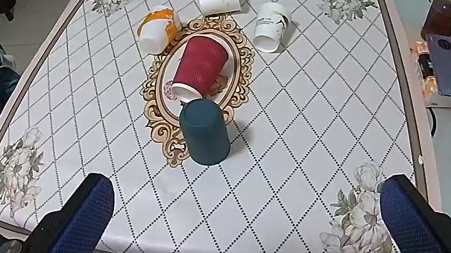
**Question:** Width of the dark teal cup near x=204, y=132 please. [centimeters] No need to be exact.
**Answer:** 7cm

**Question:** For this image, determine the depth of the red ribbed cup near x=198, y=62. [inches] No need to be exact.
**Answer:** 24in

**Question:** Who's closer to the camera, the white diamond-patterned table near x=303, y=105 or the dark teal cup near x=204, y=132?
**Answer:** the dark teal cup

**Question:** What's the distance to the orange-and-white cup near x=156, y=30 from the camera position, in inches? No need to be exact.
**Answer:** 27in

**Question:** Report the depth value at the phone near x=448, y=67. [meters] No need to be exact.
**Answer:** 0.58m

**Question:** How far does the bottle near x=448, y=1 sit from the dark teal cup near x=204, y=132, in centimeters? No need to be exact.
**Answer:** 58cm

